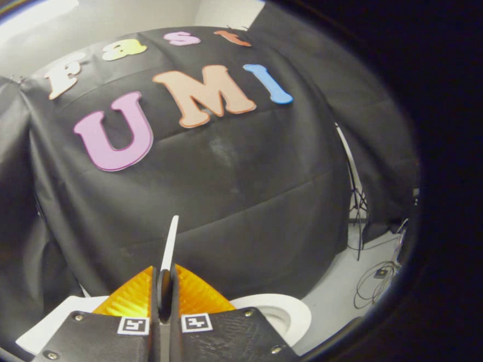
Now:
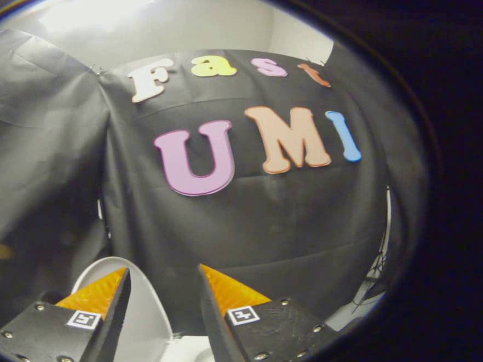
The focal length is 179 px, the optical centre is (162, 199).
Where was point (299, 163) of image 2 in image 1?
[219, 113]
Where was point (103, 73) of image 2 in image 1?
[24, 80]
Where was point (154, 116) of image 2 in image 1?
[71, 107]
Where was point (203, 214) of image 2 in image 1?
[135, 186]
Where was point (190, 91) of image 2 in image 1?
[101, 75]
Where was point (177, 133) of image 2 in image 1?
[93, 116]
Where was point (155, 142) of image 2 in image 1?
[75, 129]
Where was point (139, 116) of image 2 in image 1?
[58, 111]
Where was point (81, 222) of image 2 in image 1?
[23, 223]
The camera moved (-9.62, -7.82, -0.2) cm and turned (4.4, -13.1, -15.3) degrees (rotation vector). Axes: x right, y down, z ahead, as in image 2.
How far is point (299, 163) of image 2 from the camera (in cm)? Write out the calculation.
In image 1: (219, 113)
Lens distortion: too large to triangulate
Depth by eye ≈ 53.7 cm
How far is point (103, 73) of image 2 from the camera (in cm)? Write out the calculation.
In image 1: (24, 80)
Lens distortion: too large to triangulate
Depth by eye ≈ 85.5 cm
